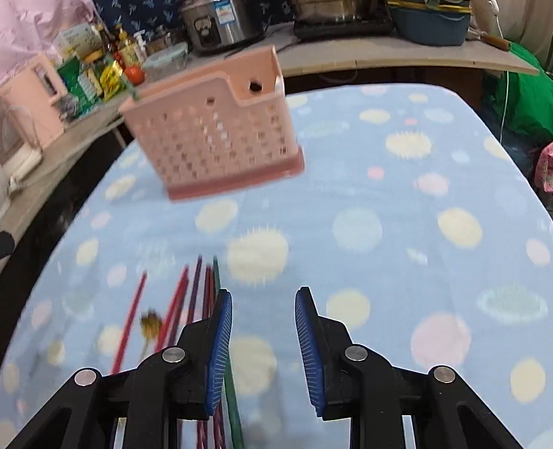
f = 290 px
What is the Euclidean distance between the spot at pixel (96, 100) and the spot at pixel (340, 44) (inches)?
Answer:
29.5
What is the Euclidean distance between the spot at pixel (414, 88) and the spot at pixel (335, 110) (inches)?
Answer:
6.8
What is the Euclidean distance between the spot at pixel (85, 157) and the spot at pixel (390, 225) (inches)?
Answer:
27.8
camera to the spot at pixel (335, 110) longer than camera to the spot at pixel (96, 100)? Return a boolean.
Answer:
False
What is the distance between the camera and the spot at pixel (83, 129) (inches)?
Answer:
22.6
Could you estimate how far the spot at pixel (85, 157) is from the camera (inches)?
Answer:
24.3
